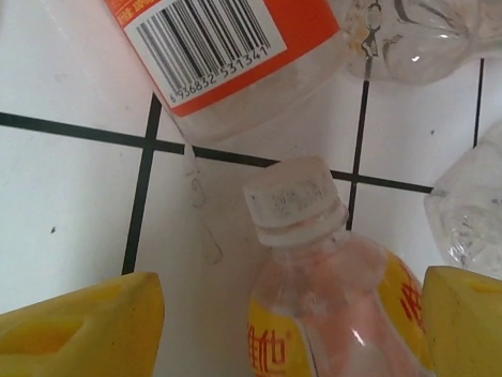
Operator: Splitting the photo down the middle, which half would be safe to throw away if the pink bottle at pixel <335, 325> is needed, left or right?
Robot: Left
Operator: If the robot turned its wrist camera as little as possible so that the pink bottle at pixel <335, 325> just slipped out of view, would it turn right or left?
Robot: Left
